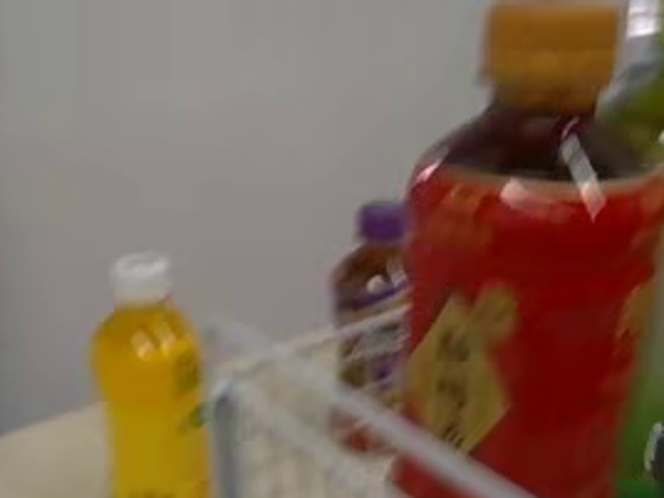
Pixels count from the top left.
From the camera's viewpoint, the farther of the surface at [578, 476] and the surface at [169, 397] is the surface at [169, 397].
Measured from the camera, the surface at [494, 65] is 9.1 inches away.
The depth of the surface at [424, 328] is 8.9 inches.
The surface at [633, 199] has a depth from the camera of 8.6 inches.
The surface at [603, 305] is at a depth of 8.6 inches.
